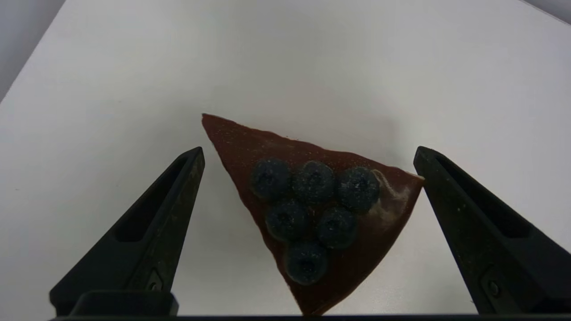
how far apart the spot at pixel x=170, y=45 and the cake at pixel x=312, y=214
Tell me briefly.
approx 13.3 cm

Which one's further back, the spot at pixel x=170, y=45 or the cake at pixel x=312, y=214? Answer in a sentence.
I'd go with the spot at pixel x=170, y=45.

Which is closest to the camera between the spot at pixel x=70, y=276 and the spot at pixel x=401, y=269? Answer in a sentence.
The closer one is the spot at pixel x=70, y=276.

